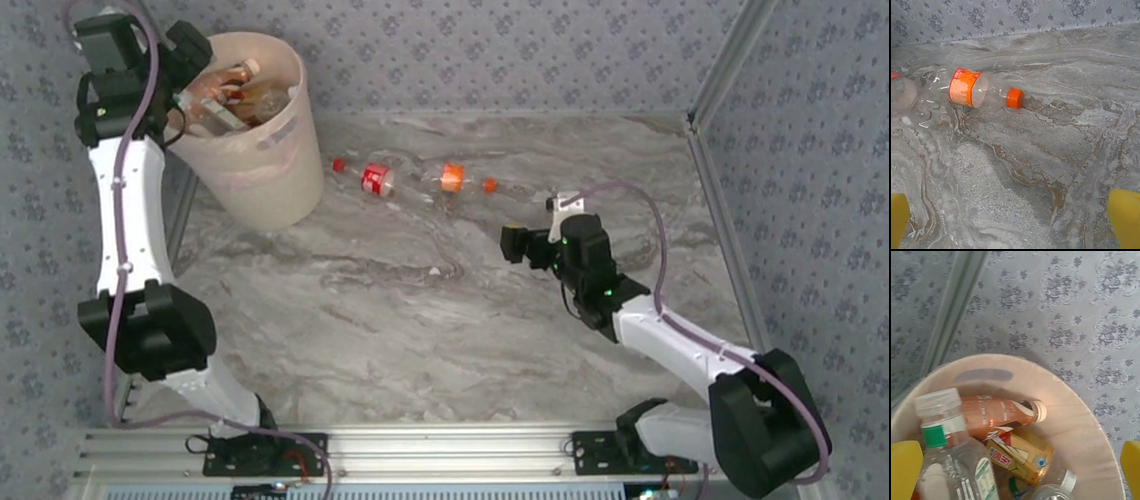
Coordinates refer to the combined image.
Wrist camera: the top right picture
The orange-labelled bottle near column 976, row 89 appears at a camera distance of 11.9 in.
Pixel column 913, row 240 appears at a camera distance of 9.1 in.
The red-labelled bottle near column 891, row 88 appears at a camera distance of 13.0 in.
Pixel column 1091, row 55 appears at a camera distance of 14.4 in.
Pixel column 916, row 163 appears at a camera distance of 11.7 in.
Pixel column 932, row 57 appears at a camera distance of 18.8 in.
